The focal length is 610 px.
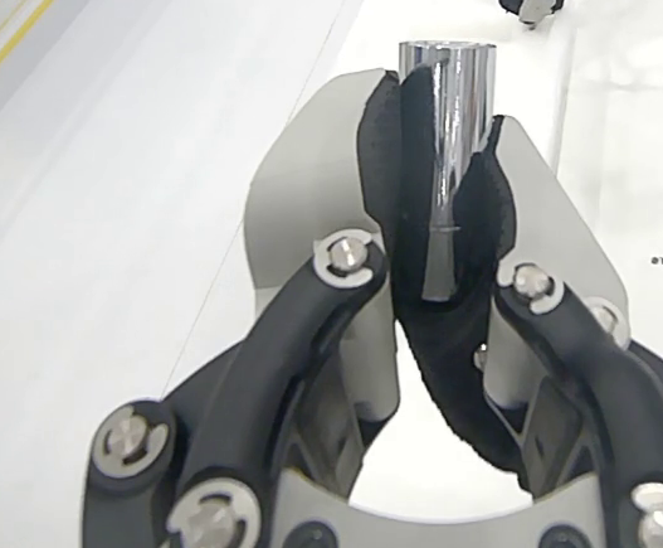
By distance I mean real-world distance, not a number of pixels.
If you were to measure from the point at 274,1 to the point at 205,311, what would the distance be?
3.682 ft

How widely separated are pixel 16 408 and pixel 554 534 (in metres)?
1.679

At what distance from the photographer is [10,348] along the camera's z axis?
5.523ft

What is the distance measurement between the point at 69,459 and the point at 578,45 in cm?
130.1

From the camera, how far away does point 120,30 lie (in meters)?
2.368

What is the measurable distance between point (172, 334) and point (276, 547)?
4.647 ft

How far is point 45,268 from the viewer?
70.17 inches

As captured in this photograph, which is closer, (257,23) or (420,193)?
(420,193)

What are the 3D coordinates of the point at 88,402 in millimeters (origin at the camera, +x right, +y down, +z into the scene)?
(-508, 261, 1463)

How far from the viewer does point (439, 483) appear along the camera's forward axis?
0.389 metres

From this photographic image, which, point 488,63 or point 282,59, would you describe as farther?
point 282,59

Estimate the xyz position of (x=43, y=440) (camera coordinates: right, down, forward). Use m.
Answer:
(-0.597, 0.336, 1.469)

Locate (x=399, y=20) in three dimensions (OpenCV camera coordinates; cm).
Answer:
(6.5, -25.5, 58.3)

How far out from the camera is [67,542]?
4.291 ft

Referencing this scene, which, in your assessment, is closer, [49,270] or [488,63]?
[488,63]

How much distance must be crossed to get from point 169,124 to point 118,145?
18.3cm

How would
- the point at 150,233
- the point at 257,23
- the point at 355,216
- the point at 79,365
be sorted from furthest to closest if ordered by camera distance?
the point at 257,23 > the point at 150,233 > the point at 79,365 > the point at 355,216

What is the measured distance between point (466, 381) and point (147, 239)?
1605mm

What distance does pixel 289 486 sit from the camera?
7.4cm

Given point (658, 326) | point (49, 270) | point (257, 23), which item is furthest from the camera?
point (257, 23)

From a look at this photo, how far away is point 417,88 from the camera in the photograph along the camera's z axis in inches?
4.33

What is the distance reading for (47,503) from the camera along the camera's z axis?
4.532ft

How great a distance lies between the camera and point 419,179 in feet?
0.371
